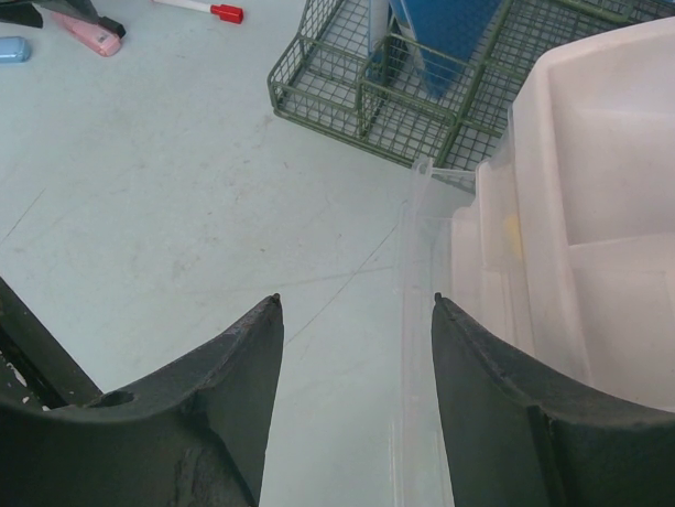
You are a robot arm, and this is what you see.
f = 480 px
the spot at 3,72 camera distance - 49.0 cm
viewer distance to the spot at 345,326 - 39.9 cm
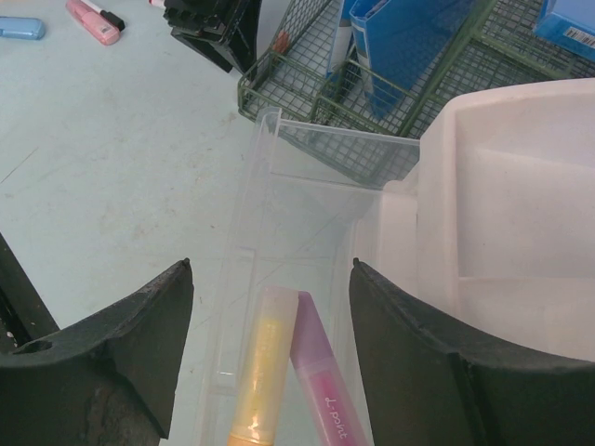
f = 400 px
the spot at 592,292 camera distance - 16.4 cm
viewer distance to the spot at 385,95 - 45.6 cm
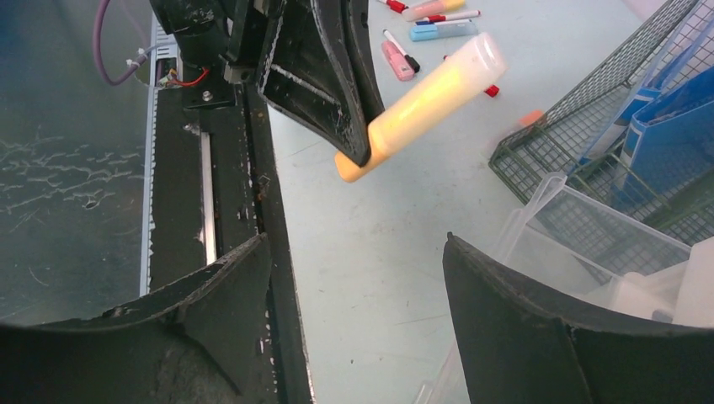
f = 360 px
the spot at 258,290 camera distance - 12.9 cm
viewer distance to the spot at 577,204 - 24.8 cm
